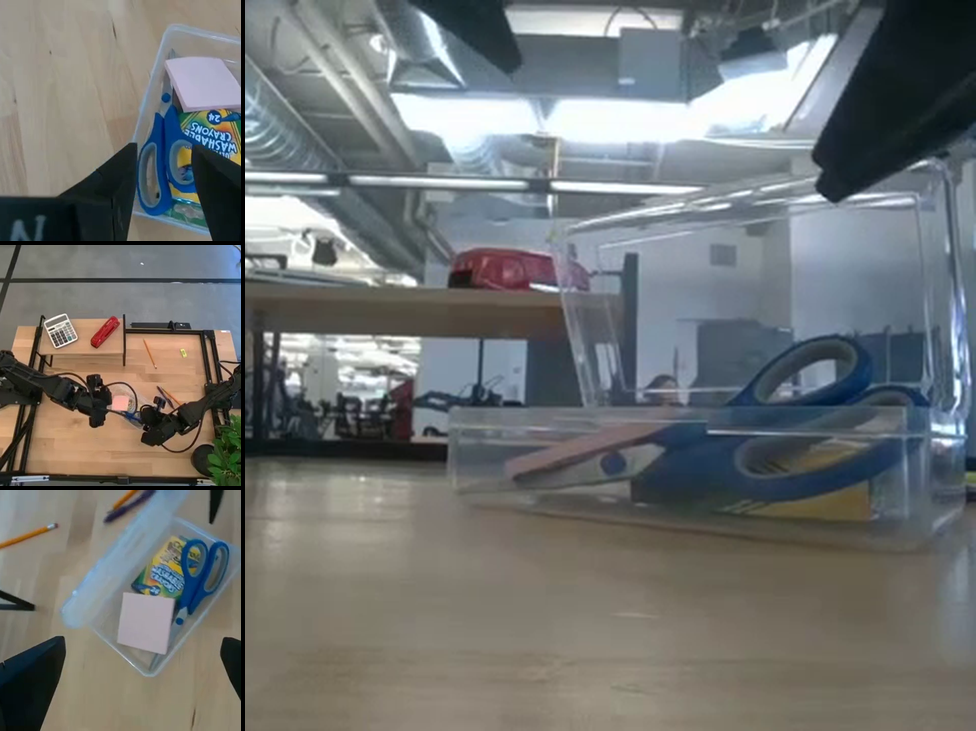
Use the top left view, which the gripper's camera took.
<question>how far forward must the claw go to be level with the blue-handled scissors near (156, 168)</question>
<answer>7.3 centimeters</answer>
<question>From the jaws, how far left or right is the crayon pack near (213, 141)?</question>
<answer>right by 5.6 centimeters</answer>
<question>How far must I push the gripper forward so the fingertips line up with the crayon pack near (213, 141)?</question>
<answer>9.3 centimeters</answer>
